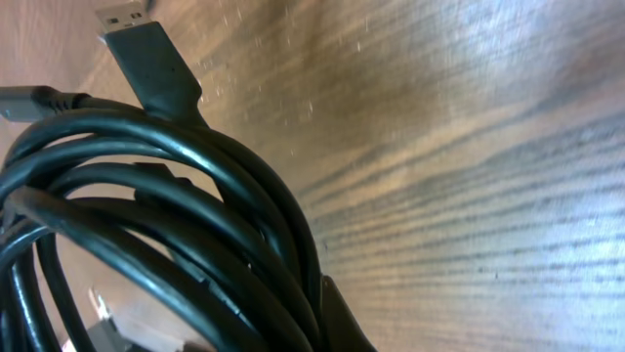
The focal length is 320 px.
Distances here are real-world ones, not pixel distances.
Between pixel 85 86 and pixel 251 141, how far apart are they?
25.7 centimetres

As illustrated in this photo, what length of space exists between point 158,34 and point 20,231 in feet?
0.23

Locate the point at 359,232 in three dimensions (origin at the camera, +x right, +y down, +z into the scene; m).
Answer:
(0.030, 0.034, 0.189)

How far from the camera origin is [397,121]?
0.15 m

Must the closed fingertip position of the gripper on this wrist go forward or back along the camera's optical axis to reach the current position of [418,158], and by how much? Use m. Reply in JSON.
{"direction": "forward", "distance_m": 0.056}

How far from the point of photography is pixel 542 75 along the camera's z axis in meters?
0.11

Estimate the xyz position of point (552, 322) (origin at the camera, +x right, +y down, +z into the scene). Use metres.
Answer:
(0.109, 0.066, 0.141)

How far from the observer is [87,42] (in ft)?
1.01

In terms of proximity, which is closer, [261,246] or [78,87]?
[261,246]

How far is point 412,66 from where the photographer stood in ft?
0.45

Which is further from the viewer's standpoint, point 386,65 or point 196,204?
point 386,65

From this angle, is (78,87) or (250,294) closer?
(250,294)

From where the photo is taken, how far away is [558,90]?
0.364 feet

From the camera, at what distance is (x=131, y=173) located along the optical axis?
0.253 ft

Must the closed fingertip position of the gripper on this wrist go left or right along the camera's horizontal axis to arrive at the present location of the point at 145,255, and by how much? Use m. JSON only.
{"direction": "left", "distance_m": 0.032}

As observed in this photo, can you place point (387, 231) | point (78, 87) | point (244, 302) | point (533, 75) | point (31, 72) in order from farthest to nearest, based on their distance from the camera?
point (31, 72)
point (78, 87)
point (387, 231)
point (533, 75)
point (244, 302)

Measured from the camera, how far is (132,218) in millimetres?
71

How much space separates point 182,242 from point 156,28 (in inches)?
2.69

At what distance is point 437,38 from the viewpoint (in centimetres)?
12.7

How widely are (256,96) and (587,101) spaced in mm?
159

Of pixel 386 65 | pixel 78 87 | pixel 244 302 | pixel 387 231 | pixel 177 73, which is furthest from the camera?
pixel 78 87

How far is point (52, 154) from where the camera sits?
0.08 m

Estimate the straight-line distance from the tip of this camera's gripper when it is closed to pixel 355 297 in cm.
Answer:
13.0

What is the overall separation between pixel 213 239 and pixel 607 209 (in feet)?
0.45

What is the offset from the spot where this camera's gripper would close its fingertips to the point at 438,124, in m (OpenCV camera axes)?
(0.057, -0.057, 0.045)

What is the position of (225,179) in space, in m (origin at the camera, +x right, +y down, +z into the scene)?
(-0.021, 0.001, 0.079)

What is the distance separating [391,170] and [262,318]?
11.5 centimetres
